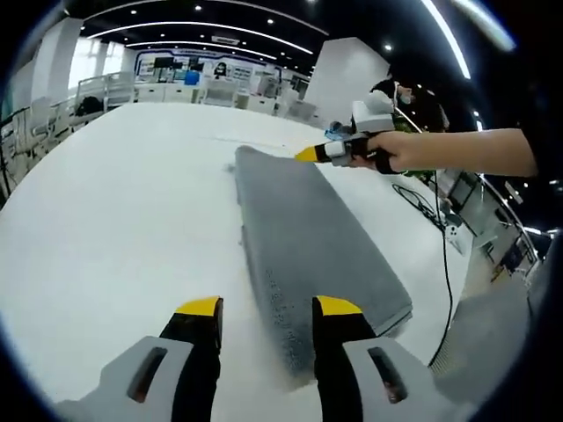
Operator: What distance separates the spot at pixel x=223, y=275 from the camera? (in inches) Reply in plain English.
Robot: Estimated at 6.3 inches.
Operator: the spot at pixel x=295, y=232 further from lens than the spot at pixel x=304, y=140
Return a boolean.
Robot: false
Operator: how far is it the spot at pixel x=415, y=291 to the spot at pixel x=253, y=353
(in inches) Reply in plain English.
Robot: roughly 10.2 inches
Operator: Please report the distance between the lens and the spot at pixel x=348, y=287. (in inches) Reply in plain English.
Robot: About 6.8 inches from the camera.
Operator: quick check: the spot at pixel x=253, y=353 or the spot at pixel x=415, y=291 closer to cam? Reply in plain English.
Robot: Looks like the spot at pixel x=253, y=353.
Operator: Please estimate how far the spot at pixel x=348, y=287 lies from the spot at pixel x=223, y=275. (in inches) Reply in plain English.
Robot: They're about 4.9 inches apart.
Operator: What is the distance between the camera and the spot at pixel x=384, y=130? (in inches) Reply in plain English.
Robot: Close to 9.3 inches.
